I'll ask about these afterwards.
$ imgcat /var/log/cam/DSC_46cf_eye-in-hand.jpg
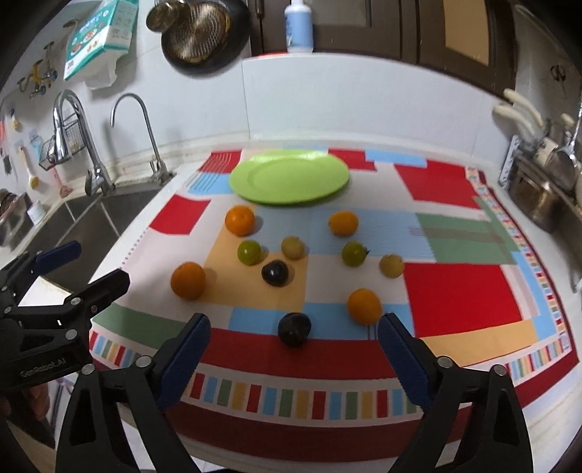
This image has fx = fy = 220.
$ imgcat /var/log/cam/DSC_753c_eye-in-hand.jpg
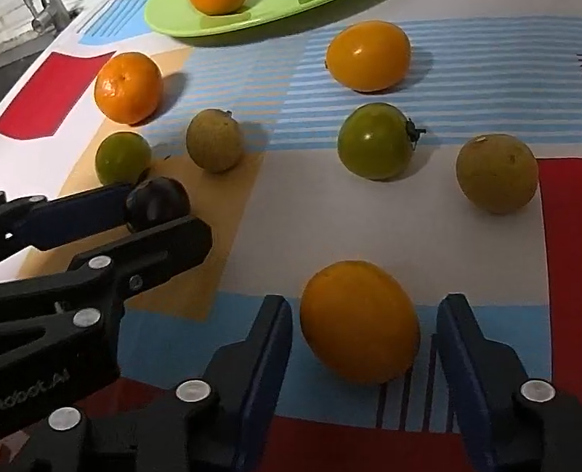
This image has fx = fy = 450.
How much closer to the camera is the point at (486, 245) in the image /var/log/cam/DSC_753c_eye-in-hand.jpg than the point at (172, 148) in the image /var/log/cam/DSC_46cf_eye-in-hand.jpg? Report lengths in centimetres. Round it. 37 centimetres.
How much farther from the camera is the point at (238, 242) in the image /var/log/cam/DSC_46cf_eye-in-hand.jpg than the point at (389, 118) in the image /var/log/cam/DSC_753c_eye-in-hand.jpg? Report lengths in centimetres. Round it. 14 centimetres.
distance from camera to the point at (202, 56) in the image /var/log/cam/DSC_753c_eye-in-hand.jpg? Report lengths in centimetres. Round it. 26 centimetres.
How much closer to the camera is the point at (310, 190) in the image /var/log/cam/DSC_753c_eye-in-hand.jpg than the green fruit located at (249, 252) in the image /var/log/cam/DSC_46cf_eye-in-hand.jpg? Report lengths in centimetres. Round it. 7 centimetres.
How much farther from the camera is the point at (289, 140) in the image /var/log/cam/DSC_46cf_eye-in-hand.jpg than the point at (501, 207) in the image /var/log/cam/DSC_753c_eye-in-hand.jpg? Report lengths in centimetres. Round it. 35 centimetres.
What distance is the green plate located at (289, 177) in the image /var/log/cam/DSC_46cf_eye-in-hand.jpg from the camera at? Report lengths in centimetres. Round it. 40 centimetres.
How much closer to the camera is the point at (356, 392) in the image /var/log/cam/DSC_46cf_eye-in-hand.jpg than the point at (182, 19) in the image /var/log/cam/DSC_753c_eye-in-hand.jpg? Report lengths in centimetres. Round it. 12 centimetres.
